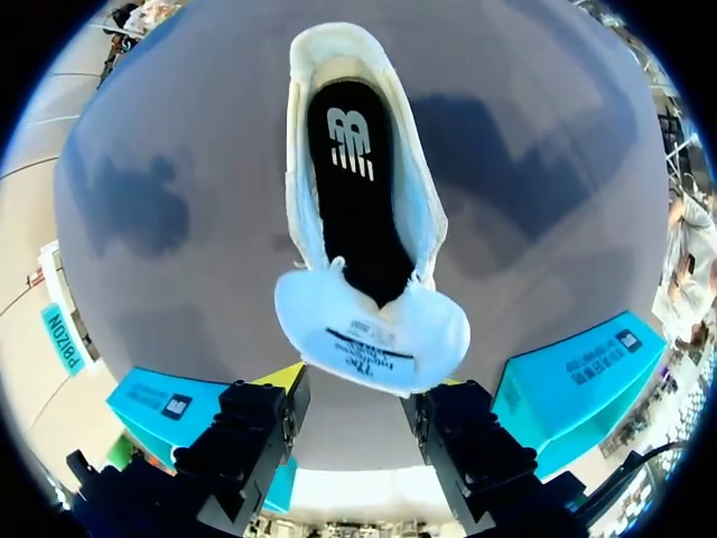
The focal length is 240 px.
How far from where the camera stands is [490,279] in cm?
22.8

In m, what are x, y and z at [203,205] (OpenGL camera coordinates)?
(-0.169, 0.076, -0.214)

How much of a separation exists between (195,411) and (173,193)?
311mm

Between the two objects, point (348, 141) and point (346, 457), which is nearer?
point (348, 141)

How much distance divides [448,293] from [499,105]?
0.209 m

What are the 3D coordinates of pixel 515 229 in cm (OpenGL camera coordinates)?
(16.8, 4.8, -20.6)

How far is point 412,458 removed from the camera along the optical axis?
381 millimetres

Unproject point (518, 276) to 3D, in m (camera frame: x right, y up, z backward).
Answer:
(0.184, -0.002, -0.225)

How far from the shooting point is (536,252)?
0.213m

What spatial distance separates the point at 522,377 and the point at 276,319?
1.059 feet

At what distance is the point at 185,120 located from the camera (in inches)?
6.90

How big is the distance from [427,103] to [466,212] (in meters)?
0.111

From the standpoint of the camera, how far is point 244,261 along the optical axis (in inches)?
9.29

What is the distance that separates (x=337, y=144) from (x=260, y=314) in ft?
0.664

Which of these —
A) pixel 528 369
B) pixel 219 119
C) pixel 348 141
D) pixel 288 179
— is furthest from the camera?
pixel 528 369

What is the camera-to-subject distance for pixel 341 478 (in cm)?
41.4

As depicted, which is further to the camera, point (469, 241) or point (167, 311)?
point (167, 311)

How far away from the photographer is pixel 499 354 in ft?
0.872

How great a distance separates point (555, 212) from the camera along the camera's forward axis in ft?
0.635

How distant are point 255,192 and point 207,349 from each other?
0.794 feet

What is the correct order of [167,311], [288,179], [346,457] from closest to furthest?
1. [288,179]
2. [167,311]
3. [346,457]

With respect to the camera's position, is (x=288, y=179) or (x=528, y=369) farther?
(x=528, y=369)

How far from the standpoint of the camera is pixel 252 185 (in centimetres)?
20.6
